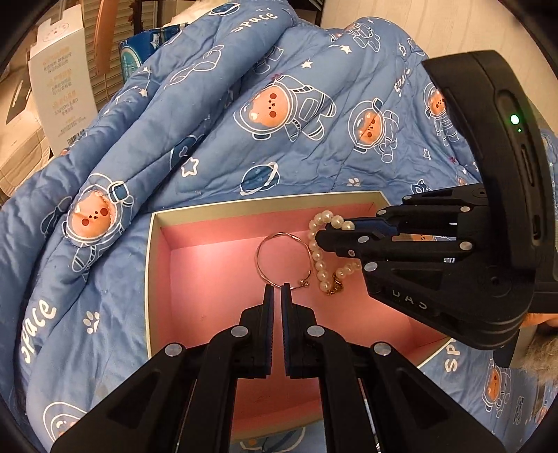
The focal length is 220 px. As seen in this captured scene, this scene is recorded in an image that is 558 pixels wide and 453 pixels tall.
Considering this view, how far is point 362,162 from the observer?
0.261m

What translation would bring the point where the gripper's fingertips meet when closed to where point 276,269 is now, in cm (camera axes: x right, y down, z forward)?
(-0.2, -0.6, 4.6)

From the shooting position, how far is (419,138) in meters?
0.297

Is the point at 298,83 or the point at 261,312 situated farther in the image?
the point at 298,83

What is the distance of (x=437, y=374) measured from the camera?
125mm

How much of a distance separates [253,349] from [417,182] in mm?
347

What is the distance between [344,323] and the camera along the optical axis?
15.5 cm

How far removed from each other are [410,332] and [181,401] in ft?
0.614

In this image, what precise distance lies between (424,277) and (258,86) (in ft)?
0.854

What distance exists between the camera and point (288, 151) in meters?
0.236

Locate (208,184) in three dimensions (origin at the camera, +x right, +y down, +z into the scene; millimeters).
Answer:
(-73, -52, 212)

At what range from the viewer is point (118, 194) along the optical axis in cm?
14.0

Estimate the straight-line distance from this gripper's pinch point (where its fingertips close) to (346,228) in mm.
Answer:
63

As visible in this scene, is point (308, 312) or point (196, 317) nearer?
point (308, 312)

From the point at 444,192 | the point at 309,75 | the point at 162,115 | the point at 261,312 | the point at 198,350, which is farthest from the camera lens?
the point at 309,75

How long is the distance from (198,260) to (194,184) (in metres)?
0.080

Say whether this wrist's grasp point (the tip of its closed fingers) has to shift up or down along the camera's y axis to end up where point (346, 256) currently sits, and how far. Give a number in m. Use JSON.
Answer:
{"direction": "up", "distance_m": 0.021}

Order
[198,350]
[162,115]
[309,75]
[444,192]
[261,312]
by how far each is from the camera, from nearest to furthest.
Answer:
[198,350]
[261,312]
[444,192]
[162,115]
[309,75]

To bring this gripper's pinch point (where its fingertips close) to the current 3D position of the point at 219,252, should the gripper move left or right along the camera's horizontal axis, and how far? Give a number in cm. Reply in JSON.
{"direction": "left", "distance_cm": 5.0}

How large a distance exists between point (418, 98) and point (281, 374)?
1.406 ft

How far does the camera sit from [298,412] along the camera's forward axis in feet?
0.335

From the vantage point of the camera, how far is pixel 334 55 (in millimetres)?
172

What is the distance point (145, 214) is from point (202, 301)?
108 millimetres

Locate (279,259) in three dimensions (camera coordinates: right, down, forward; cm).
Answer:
(0.1, 2.2, 18.2)

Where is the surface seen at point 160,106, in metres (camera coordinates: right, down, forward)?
(-0.106, -0.116, 0.145)

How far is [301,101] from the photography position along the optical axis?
0.625ft
